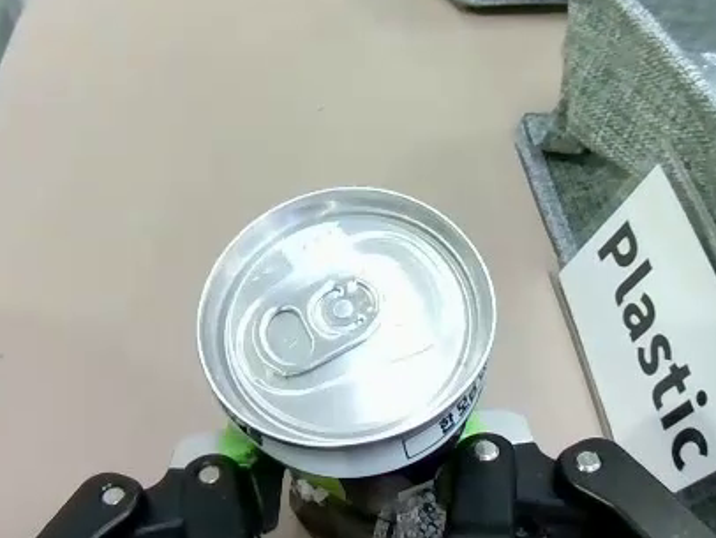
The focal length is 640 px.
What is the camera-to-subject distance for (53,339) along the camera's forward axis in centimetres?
25.7

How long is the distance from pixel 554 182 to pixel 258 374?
227mm

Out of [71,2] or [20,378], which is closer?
[20,378]

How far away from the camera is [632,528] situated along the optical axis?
0.088m

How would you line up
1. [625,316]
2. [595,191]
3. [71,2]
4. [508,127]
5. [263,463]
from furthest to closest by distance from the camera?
[71,2], [508,127], [595,191], [625,316], [263,463]

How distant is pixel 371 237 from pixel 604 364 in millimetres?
161

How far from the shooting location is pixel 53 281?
0.896 feet

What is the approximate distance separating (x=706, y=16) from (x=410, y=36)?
176 millimetres

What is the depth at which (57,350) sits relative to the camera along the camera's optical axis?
254 mm

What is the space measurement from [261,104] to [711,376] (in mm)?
258

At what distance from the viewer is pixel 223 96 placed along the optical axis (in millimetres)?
342

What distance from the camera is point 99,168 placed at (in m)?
0.312

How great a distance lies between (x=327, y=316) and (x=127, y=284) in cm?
18.8

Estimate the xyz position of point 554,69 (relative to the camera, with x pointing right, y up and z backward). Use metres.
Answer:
(0.118, 0.116, -0.356)

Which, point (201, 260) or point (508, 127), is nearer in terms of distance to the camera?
point (201, 260)

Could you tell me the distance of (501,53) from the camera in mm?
363

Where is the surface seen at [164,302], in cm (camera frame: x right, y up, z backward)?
(-8.3, -1.5, -26.8)

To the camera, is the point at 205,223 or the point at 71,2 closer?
the point at 205,223

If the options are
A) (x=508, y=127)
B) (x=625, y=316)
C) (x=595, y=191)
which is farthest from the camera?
(x=508, y=127)

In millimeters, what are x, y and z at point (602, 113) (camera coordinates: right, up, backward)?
(101, 62, -245)

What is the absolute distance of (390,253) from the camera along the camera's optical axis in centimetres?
11.7

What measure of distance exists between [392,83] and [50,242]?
0.201 m

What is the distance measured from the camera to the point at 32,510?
8.43 inches
